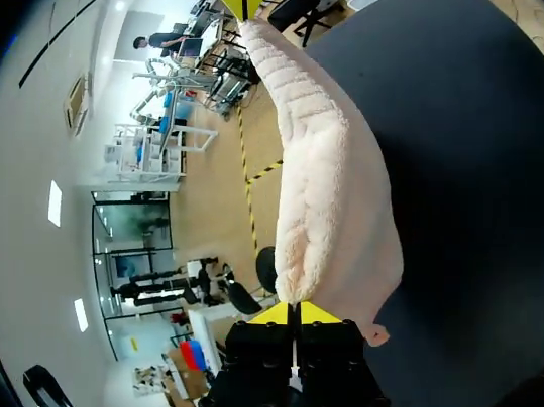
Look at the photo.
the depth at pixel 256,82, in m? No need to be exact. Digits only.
2.1

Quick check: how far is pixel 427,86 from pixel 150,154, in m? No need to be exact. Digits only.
4.1

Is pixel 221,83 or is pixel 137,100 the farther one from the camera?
pixel 137,100

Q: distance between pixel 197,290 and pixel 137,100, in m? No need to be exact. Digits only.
3.7

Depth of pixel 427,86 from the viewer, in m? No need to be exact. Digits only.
0.3

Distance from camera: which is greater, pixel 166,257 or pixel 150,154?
pixel 166,257

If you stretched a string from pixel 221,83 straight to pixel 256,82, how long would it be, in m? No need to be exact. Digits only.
0.4

